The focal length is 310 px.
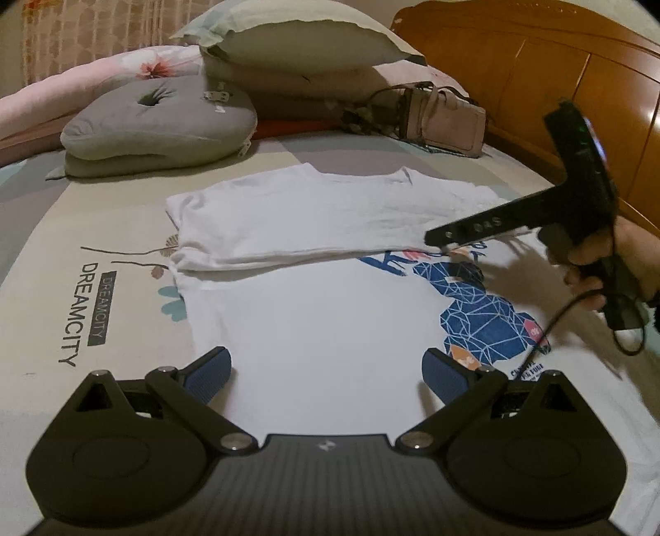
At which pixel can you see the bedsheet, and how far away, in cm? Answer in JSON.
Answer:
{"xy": [87, 305], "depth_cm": 16.8}

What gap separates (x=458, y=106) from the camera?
575mm

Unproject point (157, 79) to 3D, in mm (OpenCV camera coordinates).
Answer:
(-318, -374, 423)

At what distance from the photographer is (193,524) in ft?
0.11

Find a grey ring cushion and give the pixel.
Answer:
[160, 119]

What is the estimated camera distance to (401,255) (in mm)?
253

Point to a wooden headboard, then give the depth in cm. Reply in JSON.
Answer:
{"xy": [536, 79], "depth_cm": 63.1}

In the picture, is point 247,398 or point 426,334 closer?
point 247,398

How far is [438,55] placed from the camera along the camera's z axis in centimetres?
98.0

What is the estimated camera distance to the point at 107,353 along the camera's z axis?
0.478ft

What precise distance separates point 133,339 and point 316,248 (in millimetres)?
148

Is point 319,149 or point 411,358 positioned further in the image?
point 319,149

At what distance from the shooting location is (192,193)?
0.29 metres

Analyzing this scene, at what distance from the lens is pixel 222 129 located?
0.35m

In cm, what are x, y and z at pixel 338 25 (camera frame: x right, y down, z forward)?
(1.9, -42.9, 39.2)

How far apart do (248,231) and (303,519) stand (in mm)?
225

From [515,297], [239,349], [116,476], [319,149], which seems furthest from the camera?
[319,149]

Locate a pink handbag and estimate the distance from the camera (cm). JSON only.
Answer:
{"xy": [445, 119], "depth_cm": 59.0}

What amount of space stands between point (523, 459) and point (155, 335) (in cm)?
18.8

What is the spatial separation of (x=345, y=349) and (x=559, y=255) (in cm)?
18.9

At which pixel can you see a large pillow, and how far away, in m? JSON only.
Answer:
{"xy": [305, 37], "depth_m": 0.400}

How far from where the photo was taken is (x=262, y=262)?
0.723 feet

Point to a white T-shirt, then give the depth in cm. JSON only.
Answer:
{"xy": [321, 321], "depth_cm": 18.8}
